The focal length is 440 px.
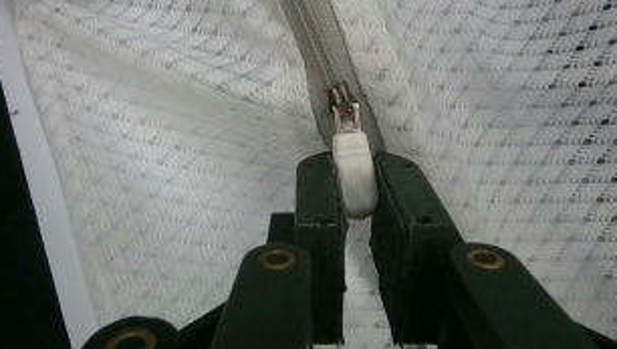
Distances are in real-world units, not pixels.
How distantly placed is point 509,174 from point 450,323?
3.73 inches

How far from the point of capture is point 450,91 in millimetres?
146

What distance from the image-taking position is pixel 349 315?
118 millimetres

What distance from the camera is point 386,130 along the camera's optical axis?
106 mm

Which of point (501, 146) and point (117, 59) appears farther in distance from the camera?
point (501, 146)

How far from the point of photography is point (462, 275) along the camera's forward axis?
63mm

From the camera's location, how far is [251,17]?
105 millimetres

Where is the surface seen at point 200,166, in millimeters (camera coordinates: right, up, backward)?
(-28, 2, -116)

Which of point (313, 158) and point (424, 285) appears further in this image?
point (313, 158)

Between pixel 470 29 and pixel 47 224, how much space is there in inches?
5.92

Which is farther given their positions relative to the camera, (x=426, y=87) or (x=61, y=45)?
(x=61, y=45)

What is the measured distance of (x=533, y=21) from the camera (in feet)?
0.499

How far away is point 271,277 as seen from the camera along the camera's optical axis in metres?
0.064

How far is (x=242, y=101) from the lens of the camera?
108mm

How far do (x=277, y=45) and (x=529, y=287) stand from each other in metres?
0.074

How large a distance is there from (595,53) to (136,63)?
144mm

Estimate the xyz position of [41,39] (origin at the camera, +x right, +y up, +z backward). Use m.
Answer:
(-0.084, 0.043, -0.138)

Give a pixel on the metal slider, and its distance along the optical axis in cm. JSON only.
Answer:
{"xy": [341, 107], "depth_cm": 9.6}
